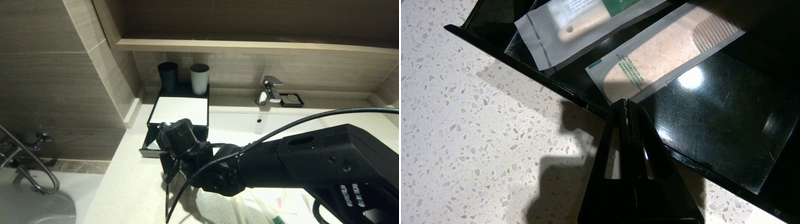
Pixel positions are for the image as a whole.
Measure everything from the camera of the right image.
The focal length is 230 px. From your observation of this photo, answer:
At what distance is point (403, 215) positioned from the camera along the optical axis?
17.3 centimetres

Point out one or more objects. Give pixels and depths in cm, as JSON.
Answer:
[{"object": "comb", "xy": [665, 54], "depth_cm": 14.1}, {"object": "speckled worktop", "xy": [451, 130], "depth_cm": 17.8}]

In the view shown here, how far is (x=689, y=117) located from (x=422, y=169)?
0.200 metres

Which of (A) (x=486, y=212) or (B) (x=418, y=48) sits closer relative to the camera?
(A) (x=486, y=212)

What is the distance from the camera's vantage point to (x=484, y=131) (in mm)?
175

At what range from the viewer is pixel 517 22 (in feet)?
0.493

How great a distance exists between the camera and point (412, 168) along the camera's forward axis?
177mm

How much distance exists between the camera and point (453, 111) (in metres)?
0.179

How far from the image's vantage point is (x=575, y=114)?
0.169 metres

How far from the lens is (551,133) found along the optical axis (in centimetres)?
17.0

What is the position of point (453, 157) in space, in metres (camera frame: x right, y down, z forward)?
(-0.110, 0.034, 0.175)

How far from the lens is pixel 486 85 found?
0.179m

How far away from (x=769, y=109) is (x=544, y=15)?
0.161 meters

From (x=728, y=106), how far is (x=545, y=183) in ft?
0.456

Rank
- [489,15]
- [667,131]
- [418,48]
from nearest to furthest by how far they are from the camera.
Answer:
[489,15] < [667,131] < [418,48]

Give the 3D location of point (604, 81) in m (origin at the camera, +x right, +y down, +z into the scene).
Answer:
(0.003, -0.019, 0.144)

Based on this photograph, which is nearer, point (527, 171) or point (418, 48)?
point (527, 171)

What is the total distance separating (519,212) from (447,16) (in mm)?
164
